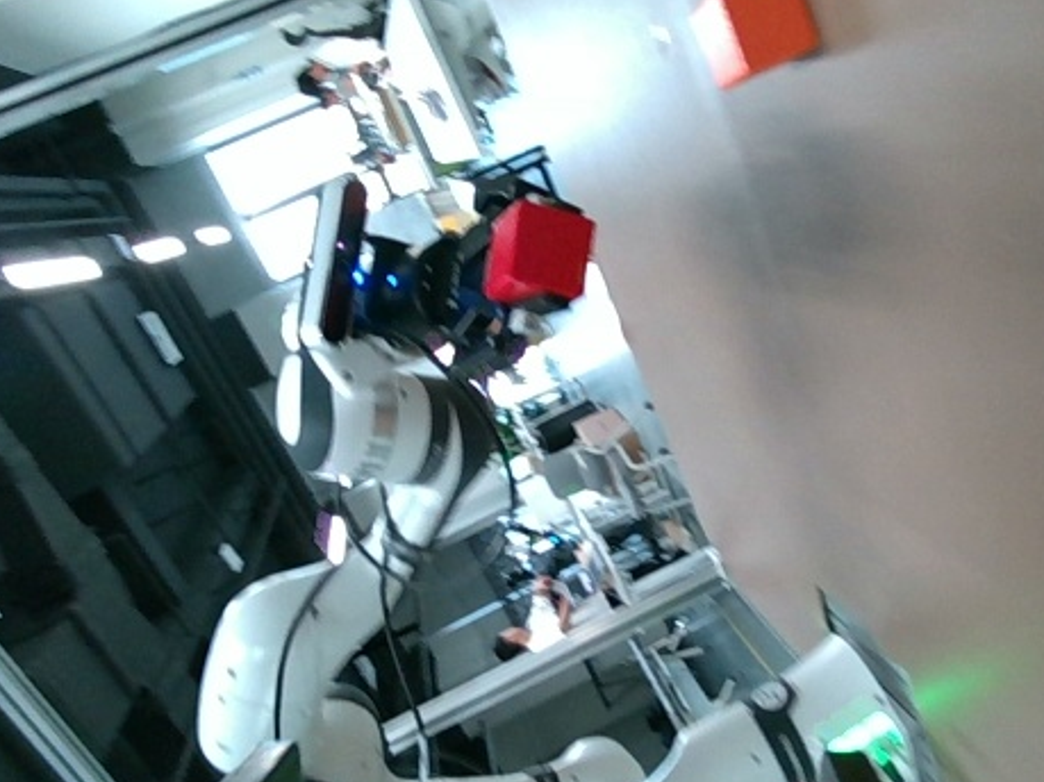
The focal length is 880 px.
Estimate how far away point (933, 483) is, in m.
0.64
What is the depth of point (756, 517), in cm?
120.5
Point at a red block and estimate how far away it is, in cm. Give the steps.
Location: (751, 23)
Opposite edges: (700, 47), (808, 3)
Apparent size = √((808 - 700)² + (47 - 3)²) = 117 px
Actual size ≈ 6.8 cm
Distance from the camera = focal length × actual size / apparent size = 880 × 6.8 / 117 = 51.1 cm
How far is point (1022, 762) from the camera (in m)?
0.72
